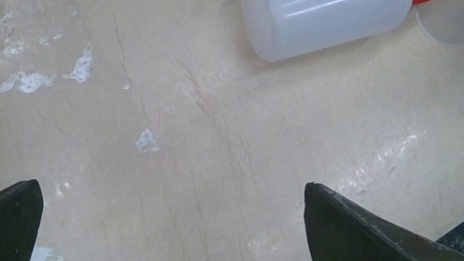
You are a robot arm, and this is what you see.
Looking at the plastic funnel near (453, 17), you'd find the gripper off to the left in this shot.
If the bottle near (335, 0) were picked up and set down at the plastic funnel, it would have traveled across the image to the right.
